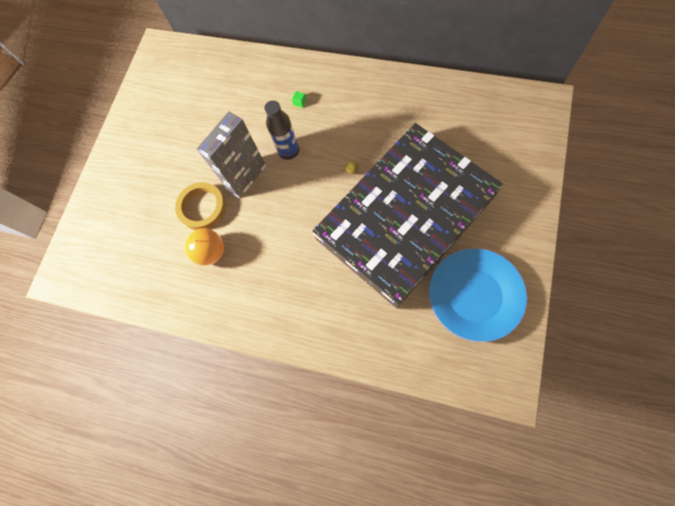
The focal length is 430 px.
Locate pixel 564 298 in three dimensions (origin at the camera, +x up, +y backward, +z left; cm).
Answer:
(-15.0, -141.4, -74.1)

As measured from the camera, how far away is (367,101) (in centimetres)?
96.2

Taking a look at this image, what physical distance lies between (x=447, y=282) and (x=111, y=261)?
27.05 inches

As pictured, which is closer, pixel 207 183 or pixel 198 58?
pixel 207 183

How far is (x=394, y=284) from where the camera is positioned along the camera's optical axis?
0.778 metres

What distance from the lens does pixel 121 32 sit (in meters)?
1.933

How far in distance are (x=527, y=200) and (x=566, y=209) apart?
30.23 inches

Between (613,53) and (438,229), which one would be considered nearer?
(438,229)

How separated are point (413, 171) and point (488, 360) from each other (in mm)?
378

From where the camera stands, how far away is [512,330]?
770 mm

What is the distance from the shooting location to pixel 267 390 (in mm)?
1414

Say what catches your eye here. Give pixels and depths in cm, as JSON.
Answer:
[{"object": "box", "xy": [232, 154], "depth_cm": 80.8}, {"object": "plate", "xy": [477, 295], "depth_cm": 80.9}, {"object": "cube", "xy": [299, 99], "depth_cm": 95.2}, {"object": "bottle", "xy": [281, 131], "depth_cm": 83.5}]

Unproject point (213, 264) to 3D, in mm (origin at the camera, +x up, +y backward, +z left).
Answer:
(-23, -881, 254)

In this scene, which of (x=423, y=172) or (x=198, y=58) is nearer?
(x=423, y=172)

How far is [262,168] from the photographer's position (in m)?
0.930

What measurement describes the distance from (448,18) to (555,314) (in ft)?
3.165

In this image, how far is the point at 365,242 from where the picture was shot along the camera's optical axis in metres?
0.807

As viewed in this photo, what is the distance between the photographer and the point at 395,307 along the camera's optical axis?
32.20 inches
